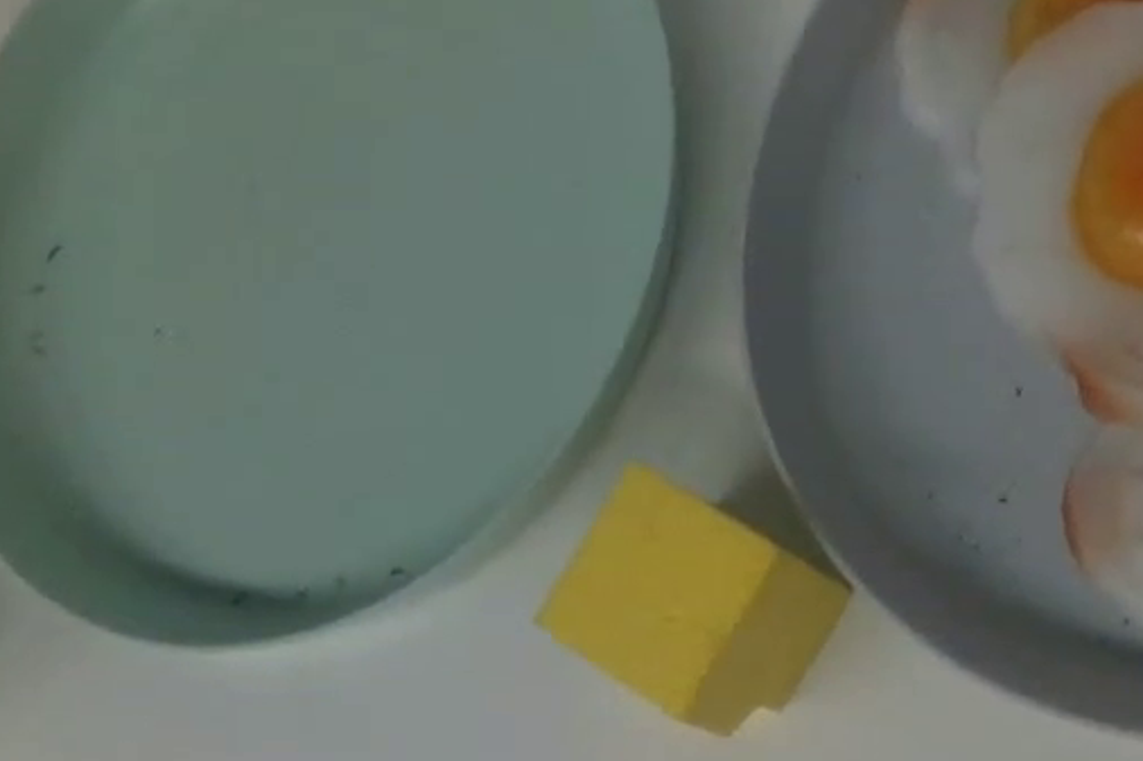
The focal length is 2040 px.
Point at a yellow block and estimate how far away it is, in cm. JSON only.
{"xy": [685, 606], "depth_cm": 34.6}
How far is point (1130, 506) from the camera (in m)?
0.34
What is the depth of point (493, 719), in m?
0.40
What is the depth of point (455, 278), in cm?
42.1
